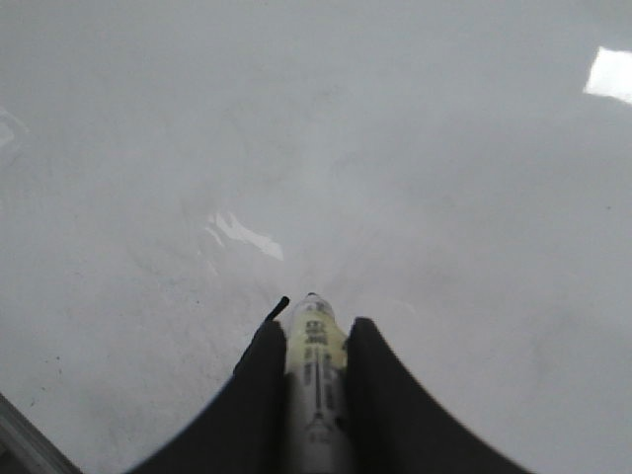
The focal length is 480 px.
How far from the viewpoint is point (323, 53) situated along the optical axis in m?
0.238

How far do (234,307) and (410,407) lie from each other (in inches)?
6.82

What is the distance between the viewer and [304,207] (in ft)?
0.763

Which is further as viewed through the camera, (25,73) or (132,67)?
(25,73)

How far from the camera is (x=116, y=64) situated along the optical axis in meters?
0.292

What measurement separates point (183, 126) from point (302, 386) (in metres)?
0.209

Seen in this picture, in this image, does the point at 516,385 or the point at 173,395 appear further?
the point at 173,395

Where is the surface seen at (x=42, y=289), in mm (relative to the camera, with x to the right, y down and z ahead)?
(-165, 38, 292)

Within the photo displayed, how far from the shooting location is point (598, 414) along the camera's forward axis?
6.95 inches

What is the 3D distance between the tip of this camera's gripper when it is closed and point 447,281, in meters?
0.100

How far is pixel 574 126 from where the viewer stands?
19.0 cm

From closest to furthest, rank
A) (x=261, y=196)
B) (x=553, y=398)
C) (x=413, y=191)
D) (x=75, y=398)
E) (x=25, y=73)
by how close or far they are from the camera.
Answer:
(x=553, y=398), (x=413, y=191), (x=261, y=196), (x=75, y=398), (x=25, y=73)

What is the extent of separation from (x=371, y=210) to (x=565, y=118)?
8.5cm

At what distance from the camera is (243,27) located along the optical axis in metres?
0.259

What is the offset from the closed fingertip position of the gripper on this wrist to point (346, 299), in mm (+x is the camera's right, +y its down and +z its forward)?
(11, 1, 101)

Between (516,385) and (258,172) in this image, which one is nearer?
(516,385)

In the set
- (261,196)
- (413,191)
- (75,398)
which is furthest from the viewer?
(75,398)

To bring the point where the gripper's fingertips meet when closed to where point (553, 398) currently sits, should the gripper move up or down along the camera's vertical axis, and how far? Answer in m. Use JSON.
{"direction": "down", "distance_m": 0.032}

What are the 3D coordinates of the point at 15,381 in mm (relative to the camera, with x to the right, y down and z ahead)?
(-181, 92, 290)

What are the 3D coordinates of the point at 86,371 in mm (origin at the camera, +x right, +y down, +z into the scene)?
(-129, 80, 270)

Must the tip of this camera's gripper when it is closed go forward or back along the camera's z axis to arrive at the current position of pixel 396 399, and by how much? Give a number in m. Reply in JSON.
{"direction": "back", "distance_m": 0.038}

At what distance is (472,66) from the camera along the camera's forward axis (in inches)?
8.20

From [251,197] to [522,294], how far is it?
0.133m

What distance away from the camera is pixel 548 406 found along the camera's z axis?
183 millimetres

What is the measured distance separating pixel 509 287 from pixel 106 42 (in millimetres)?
267

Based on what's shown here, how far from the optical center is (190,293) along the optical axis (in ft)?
0.826

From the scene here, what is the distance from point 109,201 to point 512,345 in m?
0.225
